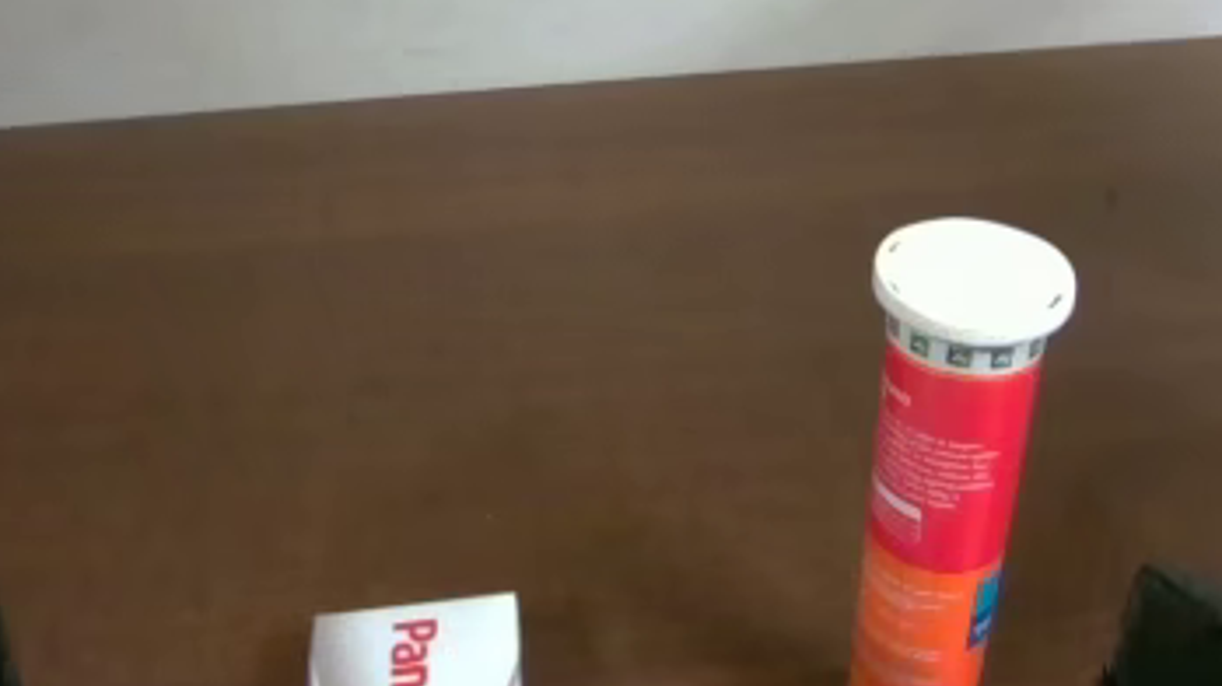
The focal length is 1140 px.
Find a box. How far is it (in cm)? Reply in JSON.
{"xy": [411, 666], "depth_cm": 26.2}
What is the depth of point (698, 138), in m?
0.560
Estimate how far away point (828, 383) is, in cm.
39.2
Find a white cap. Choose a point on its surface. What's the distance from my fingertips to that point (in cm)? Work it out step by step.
Where the fingertips would meet: at (560, 632), depth ≈ 9.5 cm
White cap: at (971, 278), depth ≈ 20.0 cm
Forward = object depth − fingertip depth = 20.0 − 9.5 = 10.5 cm
Right of the fingertips ≈ 7.1 cm
Down from the fingertips ≈ -2.5 cm
Distance = √(forward² + right² + down²) = √(10.5² + 7.1² + (-2.5)²) = 12.9 cm
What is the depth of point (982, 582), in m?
0.226
